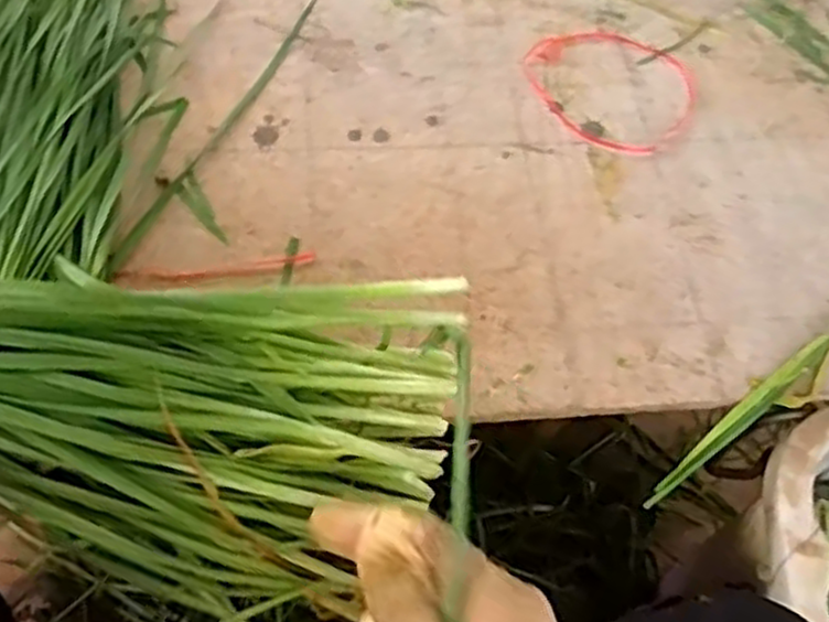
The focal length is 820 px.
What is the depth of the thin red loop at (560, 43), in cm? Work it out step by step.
Opposite edges: (523, 58), (688, 121)
Physical size ~ 13.7 cm
Size in pixels = sqrt((688 - 523)**2 + (121 - 58)**2) = 177 px
Depth = focal length * physical size / size in pixels = 820 * 13.7 / 177 = 63.5 cm
